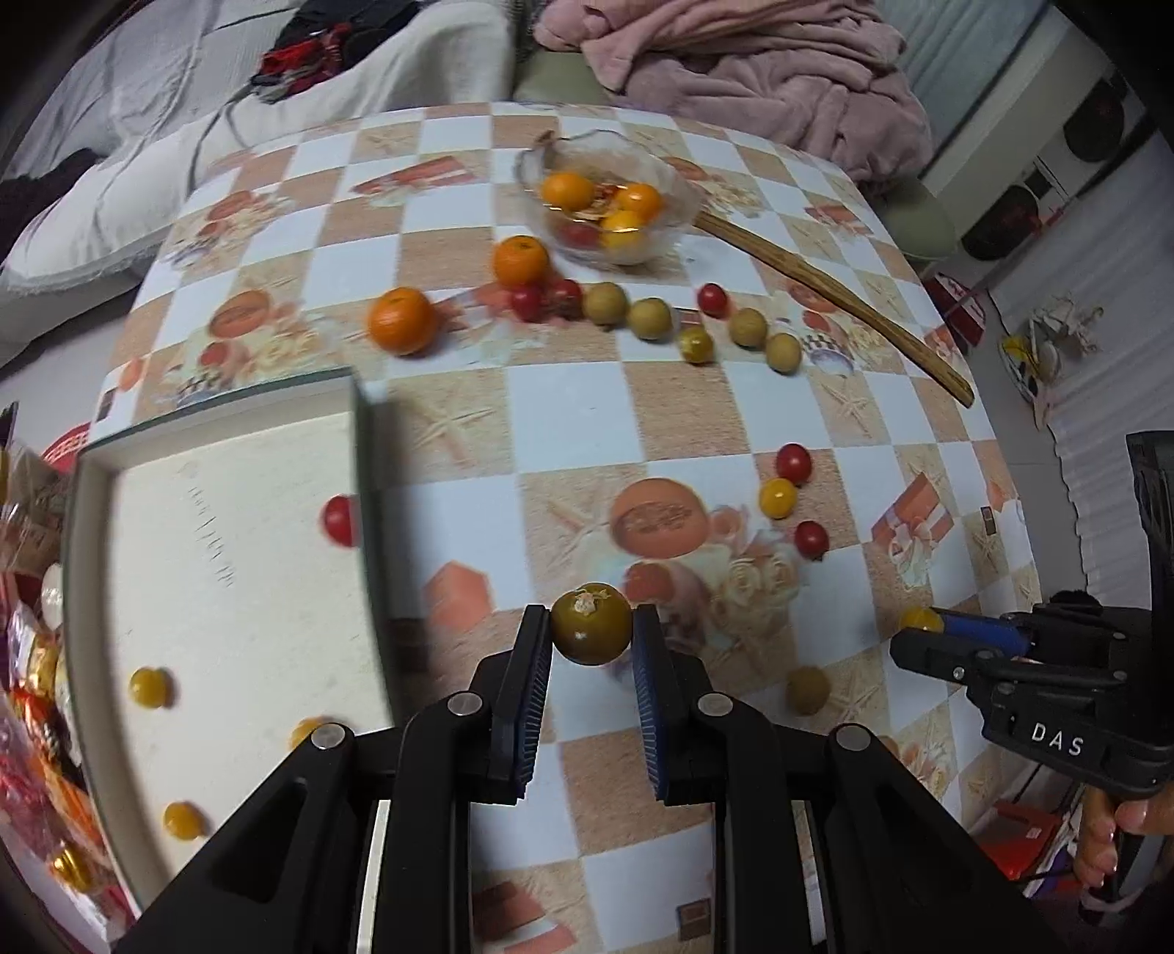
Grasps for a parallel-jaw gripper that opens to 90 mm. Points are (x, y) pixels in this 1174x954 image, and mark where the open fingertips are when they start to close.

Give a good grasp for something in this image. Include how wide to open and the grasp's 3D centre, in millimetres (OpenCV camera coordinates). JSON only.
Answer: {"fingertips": [[746, 369], [773, 327]], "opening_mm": 52, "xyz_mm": [111, -101, 270]}

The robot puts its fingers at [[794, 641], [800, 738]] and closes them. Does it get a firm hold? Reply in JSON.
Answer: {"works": true}

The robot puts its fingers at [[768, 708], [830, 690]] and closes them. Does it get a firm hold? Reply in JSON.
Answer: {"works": true}

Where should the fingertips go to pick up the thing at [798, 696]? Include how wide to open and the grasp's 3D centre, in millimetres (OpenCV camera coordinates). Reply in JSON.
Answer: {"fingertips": [[790, 735], [804, 646]], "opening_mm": 48, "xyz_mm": [108, 99, 204]}

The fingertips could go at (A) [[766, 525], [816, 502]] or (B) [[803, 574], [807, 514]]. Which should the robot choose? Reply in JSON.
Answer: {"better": "B", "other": "slips"}

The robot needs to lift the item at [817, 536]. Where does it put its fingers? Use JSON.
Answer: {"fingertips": [[761, 557], [843, 530]]}

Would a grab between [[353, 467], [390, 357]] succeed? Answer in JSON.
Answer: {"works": false, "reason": "finger_hits_object"}

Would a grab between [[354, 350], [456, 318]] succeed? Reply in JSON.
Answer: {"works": true}

